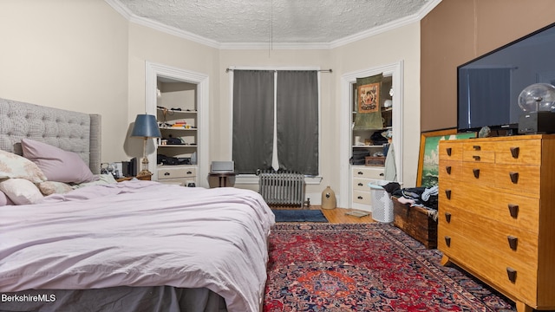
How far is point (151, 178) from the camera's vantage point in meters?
3.81

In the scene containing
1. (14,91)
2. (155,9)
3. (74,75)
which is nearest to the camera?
(14,91)

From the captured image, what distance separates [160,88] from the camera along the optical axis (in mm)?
4637

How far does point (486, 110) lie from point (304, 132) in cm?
267

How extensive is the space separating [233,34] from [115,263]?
404 cm

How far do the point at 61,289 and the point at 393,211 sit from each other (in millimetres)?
3370

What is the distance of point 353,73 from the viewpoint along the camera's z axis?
4.31m

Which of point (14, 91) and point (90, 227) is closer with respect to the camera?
point (90, 227)

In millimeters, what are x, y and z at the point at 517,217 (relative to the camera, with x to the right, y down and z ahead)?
(1295, 330, 1497)

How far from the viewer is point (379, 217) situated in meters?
3.61

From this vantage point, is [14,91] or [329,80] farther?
[329,80]

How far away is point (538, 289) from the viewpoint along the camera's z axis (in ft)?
4.50

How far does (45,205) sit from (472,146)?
2.62 metres

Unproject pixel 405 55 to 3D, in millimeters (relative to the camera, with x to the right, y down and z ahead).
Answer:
(1754, -1374, 3801)

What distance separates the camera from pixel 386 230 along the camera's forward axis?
10.2 feet

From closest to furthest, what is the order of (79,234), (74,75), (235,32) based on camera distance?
(79,234)
(74,75)
(235,32)

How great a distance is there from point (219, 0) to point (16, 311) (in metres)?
3.40

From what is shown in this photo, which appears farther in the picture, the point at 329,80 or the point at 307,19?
the point at 329,80

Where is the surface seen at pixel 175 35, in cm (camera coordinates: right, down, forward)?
(-151, -179, 411)

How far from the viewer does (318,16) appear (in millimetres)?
3705

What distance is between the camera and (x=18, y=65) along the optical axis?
2312mm

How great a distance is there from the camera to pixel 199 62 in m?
4.37

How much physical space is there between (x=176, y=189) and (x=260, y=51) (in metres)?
3.16
